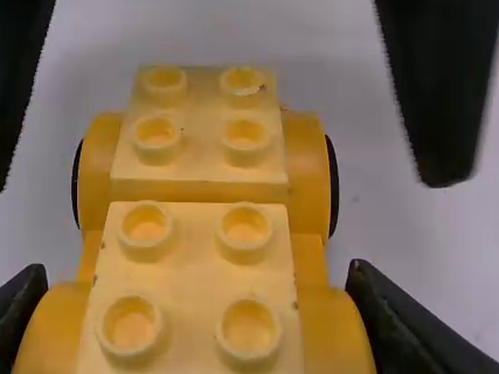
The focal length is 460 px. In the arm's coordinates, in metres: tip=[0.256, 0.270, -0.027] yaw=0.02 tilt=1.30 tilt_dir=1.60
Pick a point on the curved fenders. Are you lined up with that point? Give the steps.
Curved fenders: at (99, 172)
Where the gripper would land if it went straight down: (198, 289)
Error right in the image ≈ -0.021 m
Error up in the image ≈ 0.019 m
Image right, in the arm's axes = (cos(yaw), sin(yaw)) = (cos(0.02), sin(0.02)) = (1.000, 0.020)
Image up, in the arm's axes = (-sin(yaw), cos(yaw)) = (-0.020, 1.000)
Move = error right × image right + error up × image up = -0.021 × (1.000, 0.020) + 0.019 × (-0.020, 1.000) = (-0.021, 0.019) m
Goal = tip + move = (0.256, 0.270) + (-0.021, 0.019) = (0.235, 0.289) m
Distance to move = √((-0.021)² + 0.019²) = 0.028 m
Lined up (within 0.02 m)? 0.028 ≥ 0.02, so no
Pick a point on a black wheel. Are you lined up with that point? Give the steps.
Black wheel: at (334, 184)
Where the gripper would land if it went straight down: (198, 289)
Error right in the image ≈ 0.032 m
Error up in the image ≈ 0.021 m
Image right, in the arm's axes = (cos(yaw), sin(yaw)) = (cos(0.02), sin(0.02)) = (1.000, 0.020)
Image up, in the arm's axes = (-sin(yaw), cos(yaw)) = (-0.020, 1.000)
Move = error right × image right + error up × image up = 0.032 × (1.000, 0.020) + 0.021 × (-0.020, 1.000) = (0.032, 0.022) m
Goal = tip + move = (0.256, 0.270) + (0.032, 0.022) = (0.288, 0.292) m
Distance to move = √(0.032² + 0.022²) = 0.039 m
Lined up (within 0.02 m)? 0.039 ≥ 0.02, so no
